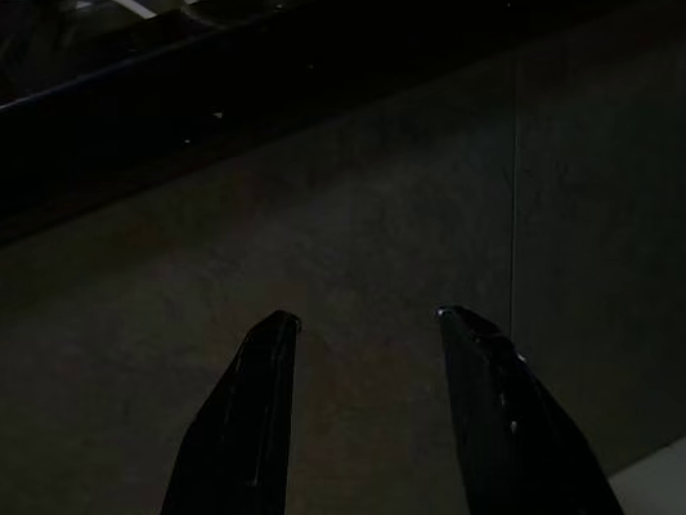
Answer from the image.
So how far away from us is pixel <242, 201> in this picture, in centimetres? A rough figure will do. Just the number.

29

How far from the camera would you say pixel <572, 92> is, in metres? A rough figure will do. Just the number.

0.35

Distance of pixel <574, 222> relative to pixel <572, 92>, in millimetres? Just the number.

114

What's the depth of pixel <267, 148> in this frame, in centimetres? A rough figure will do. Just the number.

28

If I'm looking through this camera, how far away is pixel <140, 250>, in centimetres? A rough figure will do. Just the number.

28

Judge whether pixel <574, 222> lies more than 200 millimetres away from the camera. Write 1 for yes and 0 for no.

1

